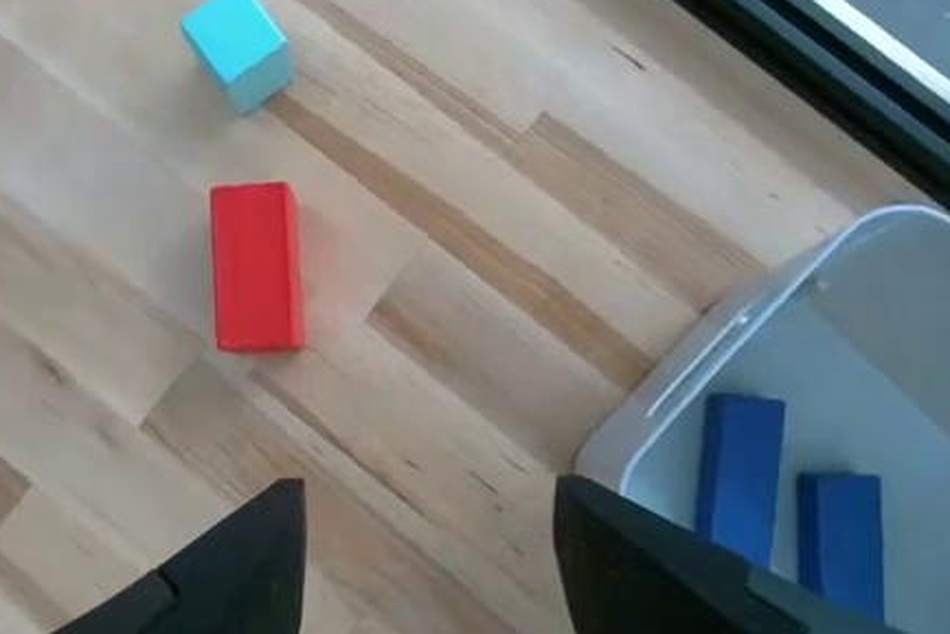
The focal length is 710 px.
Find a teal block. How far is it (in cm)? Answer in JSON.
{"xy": [233, 34], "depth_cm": 26.4}
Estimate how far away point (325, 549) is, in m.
0.287
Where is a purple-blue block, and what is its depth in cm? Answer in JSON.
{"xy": [744, 422], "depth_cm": 27.1}
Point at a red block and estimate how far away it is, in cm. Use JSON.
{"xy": [253, 207], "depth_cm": 26.1}
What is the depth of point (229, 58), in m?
0.263
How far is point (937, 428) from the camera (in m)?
0.287
